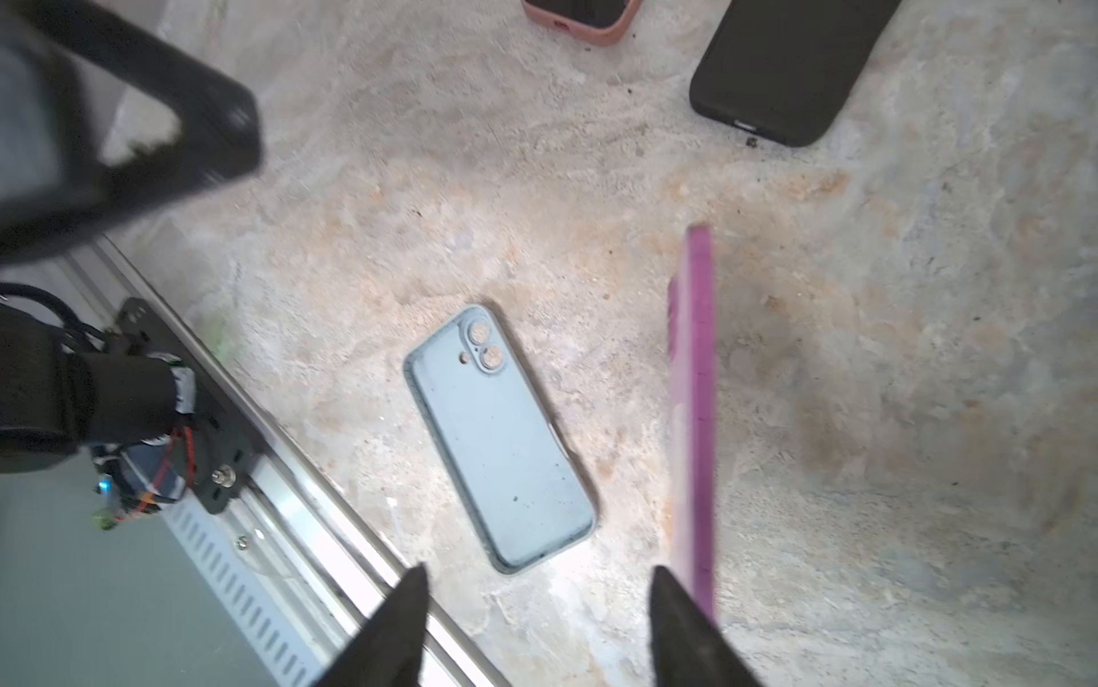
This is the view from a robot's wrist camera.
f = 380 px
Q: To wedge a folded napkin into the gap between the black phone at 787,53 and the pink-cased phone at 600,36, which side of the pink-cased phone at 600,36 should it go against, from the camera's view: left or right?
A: right
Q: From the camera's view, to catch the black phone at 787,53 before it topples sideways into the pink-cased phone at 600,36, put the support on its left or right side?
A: left
